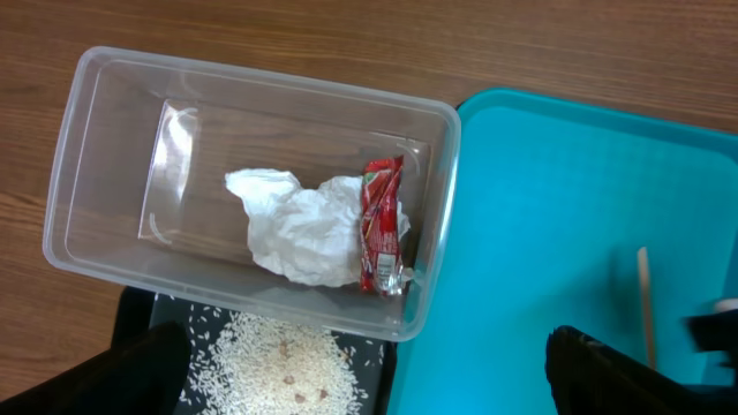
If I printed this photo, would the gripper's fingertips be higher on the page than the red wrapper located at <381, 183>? No
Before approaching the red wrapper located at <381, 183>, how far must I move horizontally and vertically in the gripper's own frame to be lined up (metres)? Right by 0.01 metres, down by 0.06 metres
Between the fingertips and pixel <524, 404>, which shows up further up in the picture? The fingertips
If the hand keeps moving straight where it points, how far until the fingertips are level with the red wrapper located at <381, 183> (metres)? 0.26 metres
